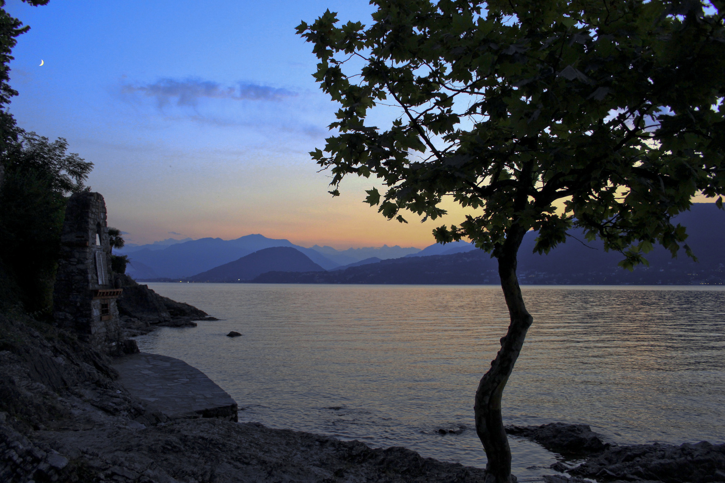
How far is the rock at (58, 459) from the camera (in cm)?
398.6
